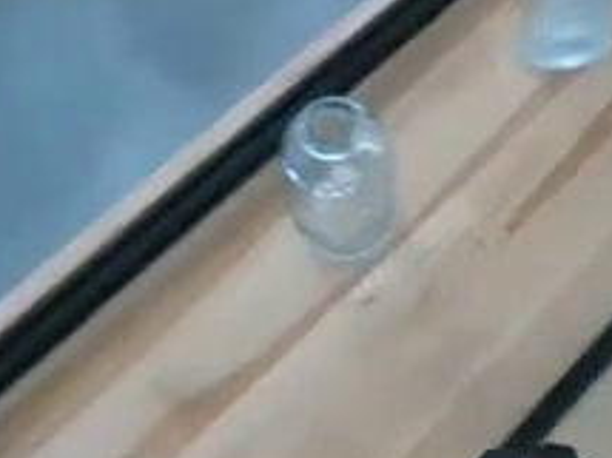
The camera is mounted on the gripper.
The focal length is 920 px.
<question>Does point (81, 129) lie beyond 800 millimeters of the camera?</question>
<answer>Yes.</answer>
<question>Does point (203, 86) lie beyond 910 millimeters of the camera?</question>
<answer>Yes.</answer>
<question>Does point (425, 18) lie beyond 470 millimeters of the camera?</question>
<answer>Yes.</answer>
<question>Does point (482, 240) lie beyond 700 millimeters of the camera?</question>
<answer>No.</answer>
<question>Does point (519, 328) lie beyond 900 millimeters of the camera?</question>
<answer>No.</answer>
